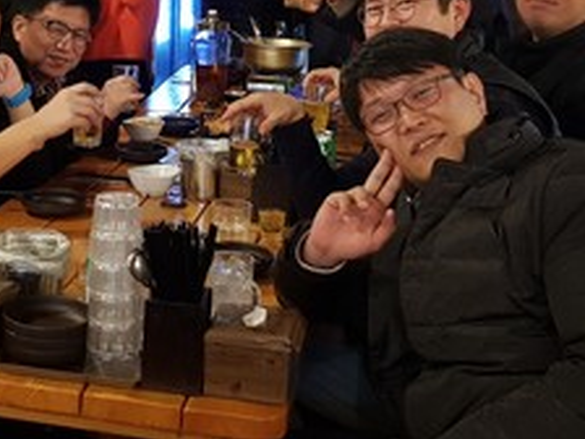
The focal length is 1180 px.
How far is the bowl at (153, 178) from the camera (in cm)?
264.0
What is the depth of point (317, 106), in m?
2.588
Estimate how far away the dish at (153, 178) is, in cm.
264.0
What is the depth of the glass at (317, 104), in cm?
262.0
